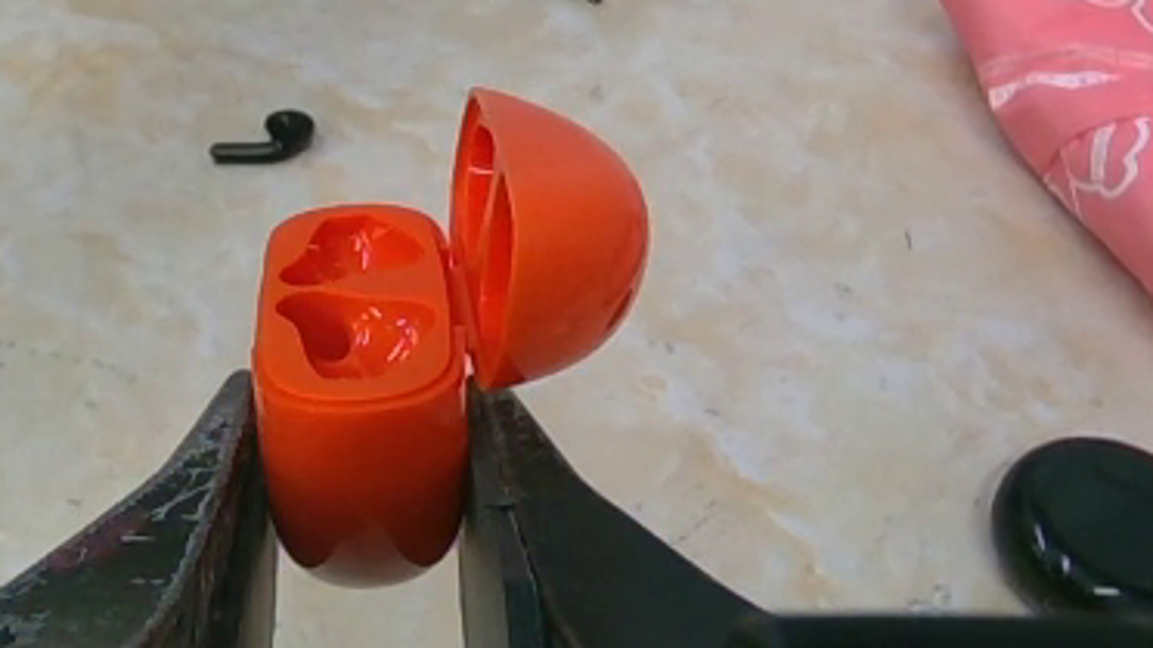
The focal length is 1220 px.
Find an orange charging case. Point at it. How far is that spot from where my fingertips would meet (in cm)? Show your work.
Where the fingertips would meet: pixel (387, 401), depth ≈ 14.9 cm
Orange charging case: pixel (379, 302), depth ≈ 12.4 cm
Ahead = object depth − fingertip depth = 12.4 − 14.9 = -2.5 cm
Right of the fingertips ≈ 0.0 cm
Down from the fingertips ≈ -1.3 cm
Straight-line distance = √(ahead² + right² + down²) = √((-2.5)² + 0.0² + (-1.3)²) = 2.8 cm
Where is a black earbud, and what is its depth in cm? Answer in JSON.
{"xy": [289, 131], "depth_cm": 37.1}
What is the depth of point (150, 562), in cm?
8.9
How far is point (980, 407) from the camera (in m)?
0.308
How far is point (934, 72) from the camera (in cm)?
40.1
